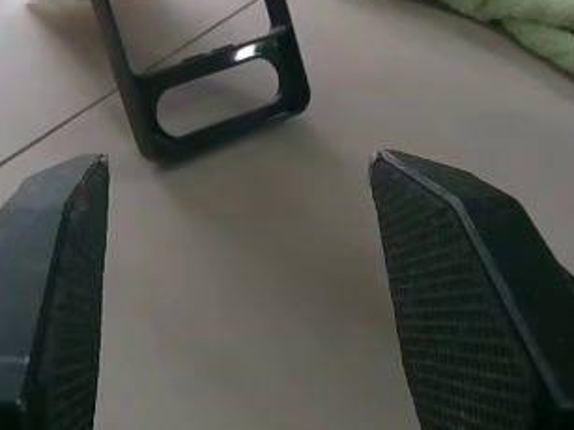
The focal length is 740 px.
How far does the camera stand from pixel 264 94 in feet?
1.052

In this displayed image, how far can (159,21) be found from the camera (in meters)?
0.352

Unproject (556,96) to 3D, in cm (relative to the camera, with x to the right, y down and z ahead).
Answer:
(12.3, -5.6, 35.8)

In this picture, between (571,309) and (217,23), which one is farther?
(217,23)

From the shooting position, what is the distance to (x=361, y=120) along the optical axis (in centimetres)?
32.5

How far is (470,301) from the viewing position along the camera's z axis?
0.249 ft

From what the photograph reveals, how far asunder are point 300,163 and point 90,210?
0.220 meters

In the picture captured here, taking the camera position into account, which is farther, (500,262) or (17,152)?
(17,152)

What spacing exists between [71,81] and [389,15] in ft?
0.564

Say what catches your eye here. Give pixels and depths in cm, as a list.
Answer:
- pen holder (206, 17): 35.8 cm

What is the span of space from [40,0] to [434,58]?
0.649ft

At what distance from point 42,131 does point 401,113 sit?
0.156 m

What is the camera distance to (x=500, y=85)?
358 millimetres

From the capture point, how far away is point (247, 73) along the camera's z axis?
32.9cm

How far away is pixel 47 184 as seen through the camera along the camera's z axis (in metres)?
0.081

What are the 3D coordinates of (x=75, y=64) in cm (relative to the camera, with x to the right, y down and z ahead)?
(-9.6, -6.8, 32.2)

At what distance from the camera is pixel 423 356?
8.9cm

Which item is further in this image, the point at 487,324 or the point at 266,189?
the point at 266,189
